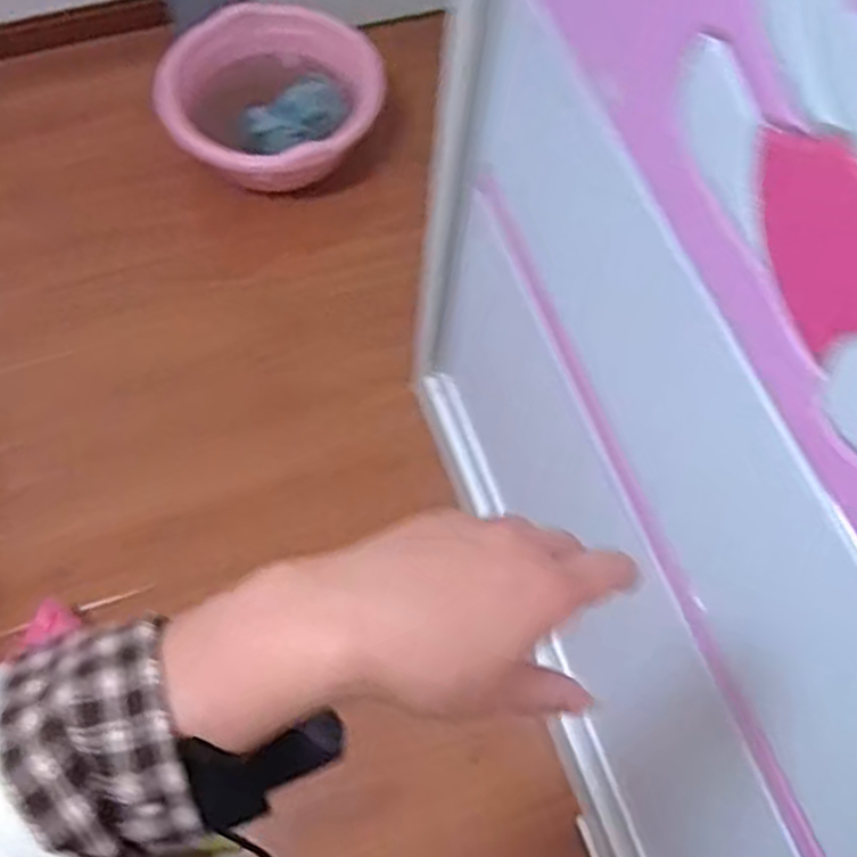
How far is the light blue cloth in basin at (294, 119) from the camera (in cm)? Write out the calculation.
Endpoints: (242, 148), (344, 89)
Real size ≈ 24.1 cm
Size in the image = √((344 − 242)² + (148 − 89)²) = 118 px
Focal length ≈ 890 px
Distance from the camera = focal length × real size ÷ size in the image = 890 × 24.1 ÷ 118 = 181.8 cm
